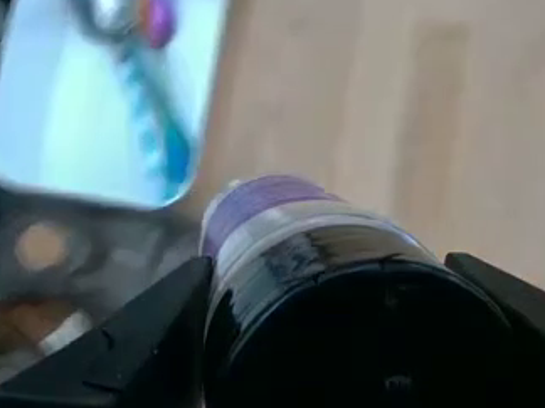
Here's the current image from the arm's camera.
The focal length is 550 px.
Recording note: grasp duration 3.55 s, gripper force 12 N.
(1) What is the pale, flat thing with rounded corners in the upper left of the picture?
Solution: A white tray
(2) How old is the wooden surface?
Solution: Can't tell from the photo
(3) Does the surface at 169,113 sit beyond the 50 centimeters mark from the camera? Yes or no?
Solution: No
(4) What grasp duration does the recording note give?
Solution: The grasp duration is 3.55 s.
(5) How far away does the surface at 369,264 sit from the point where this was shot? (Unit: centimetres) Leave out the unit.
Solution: 7.0
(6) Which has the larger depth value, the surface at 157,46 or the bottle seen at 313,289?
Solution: surface at 157,46
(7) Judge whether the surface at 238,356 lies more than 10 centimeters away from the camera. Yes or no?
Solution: No
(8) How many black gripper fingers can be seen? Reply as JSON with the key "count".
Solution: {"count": 2}
